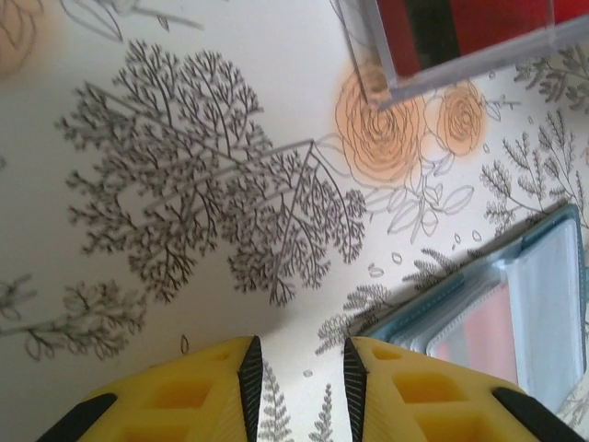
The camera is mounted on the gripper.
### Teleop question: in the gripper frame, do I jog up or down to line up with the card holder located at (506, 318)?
You'd move down.

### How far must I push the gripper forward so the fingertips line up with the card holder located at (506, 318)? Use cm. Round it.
Approximately 5 cm.

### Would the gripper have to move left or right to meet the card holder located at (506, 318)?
My answer: right.

